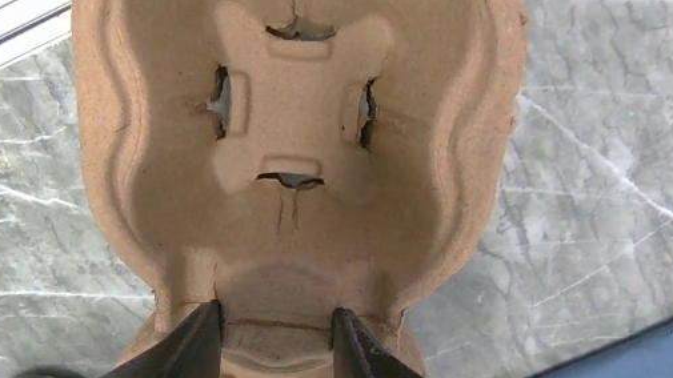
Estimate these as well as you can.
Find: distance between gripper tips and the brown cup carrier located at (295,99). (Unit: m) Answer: About 0.066 meters
